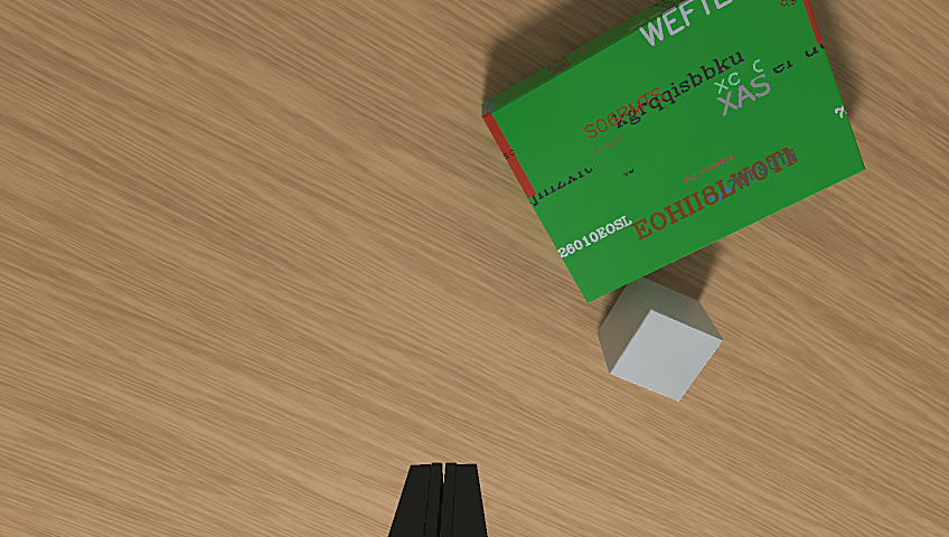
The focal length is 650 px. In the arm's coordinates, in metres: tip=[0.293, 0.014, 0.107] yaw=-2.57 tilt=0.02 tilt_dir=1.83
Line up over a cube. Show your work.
Cube: at (657, 338)
Where the gripper would land: (465, 221)
Error right in the image ≈ 0.077 m
Error up in the image ≈ -0.040 m
Image right, in the arm's axes = (cos(yaw), sin(yaw)) = (cos(-2.57), sin(-2.57)) = (-0.841, -0.541)
Image up, in the arm's axes = (-sin(yaw), cos(yaw)) = (0.541, -0.841)
Move = error right × image right + error up × image up = 0.077 × (-0.841, -0.541) + (-0.040) × (0.541, -0.841) = (-0.086, -0.008) m
Target = tip + move = (0.293, 0.014) + (-0.086, -0.008) = (0.207, 0.006) m
Length of the move = √((-0.086)² + (-0.008)²) = 0.086 m
Already lined up (within 0.02 m)? 0.086 ≥ 0.02, so no
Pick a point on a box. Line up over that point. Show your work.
Box: at (675, 133)
Where the gripper would land: (465, 221)
Error right in the image ≈ 0.079 m
Error up in the image ≈ 0.042 m
Image right, in the arm's axes = (cos(yaw), sin(yaw)) = (cos(-2.57), sin(-2.57)) = (-0.841, -0.541)
Image up, in the arm's axes = (-sin(yaw), cos(yaw)) = (0.541, -0.841)
Move = error right × image right + error up × image up = 0.079 × (-0.841, -0.541) + 0.042 × (0.541, -0.841) = (-0.044, -0.078) m
Target = tip + move = (0.293, 0.014) + (-0.044, -0.078) = (0.249, -0.064) m
Length of the move = √((-0.044)² + (-0.078)²) = 0.090 m
Already lined up (within 0.02 m)? 0.090 ≥ 0.02, so no
